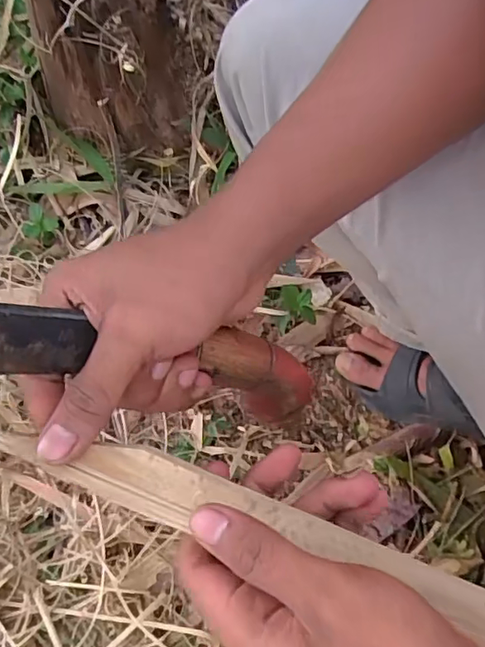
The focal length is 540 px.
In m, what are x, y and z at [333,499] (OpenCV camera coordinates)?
(0.041, 0.079, 0.249)

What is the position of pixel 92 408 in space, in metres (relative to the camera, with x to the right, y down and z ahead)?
(-0.060, 0.034, 0.216)

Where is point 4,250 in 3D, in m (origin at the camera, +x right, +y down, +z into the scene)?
(-0.302, -0.093, 0.680)

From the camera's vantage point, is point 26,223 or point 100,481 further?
point 26,223

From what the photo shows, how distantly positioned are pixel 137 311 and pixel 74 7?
1.378 ft

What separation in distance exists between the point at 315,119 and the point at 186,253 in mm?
95

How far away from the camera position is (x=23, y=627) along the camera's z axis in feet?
1.795

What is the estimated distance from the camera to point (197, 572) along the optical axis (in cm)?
22.4

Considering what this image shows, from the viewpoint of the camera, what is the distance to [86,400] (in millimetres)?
215

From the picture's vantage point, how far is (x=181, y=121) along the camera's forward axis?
0.645 m

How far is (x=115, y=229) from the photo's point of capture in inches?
25.48

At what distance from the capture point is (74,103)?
59.8cm

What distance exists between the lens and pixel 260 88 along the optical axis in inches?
13.72

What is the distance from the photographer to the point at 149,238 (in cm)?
23.4

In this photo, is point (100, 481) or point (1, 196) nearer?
point (100, 481)

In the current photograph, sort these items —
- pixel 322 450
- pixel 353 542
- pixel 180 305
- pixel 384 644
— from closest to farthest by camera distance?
pixel 384 644
pixel 180 305
pixel 353 542
pixel 322 450

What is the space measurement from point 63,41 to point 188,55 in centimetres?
20.5

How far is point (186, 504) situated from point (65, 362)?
8.1 centimetres

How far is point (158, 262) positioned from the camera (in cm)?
22.2

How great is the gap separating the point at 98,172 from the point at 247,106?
0.337m

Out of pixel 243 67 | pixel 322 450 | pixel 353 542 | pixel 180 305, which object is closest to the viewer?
pixel 180 305

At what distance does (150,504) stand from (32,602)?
1.336 ft
